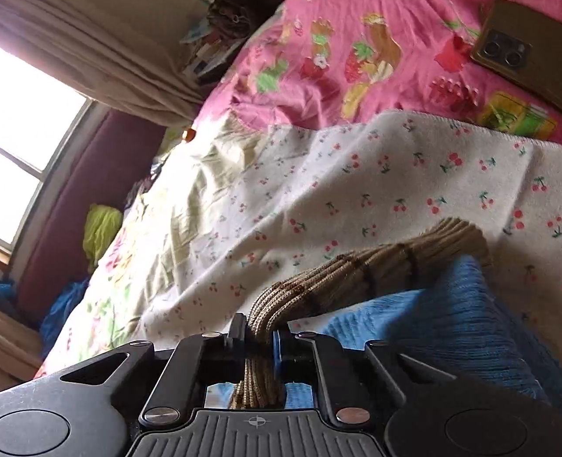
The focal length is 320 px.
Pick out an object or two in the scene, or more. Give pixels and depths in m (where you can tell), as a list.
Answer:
- pink pillow [389, 39]: 0.313 m
- phone [542, 61]

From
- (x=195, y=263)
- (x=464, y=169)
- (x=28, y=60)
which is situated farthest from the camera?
(x=28, y=60)

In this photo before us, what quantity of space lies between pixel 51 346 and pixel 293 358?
2.18 meters

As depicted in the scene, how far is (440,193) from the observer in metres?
0.23

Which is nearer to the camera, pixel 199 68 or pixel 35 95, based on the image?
pixel 199 68

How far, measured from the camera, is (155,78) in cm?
155.2

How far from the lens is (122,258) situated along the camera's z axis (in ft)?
2.63

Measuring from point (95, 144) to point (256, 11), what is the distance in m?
1.29

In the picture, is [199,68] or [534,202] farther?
[199,68]

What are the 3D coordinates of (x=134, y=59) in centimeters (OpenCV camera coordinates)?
(-78.1, -93.5, 148.3)

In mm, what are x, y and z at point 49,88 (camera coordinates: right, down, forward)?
(-1549, -980, 1667)

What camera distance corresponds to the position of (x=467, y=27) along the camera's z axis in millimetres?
219

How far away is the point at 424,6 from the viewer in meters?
0.25

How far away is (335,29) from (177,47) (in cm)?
159.8

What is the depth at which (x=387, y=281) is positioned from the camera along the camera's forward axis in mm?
126

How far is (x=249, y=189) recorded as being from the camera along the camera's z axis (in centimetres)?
44.0

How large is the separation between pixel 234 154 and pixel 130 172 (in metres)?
1.54

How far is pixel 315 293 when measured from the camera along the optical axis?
11.6cm
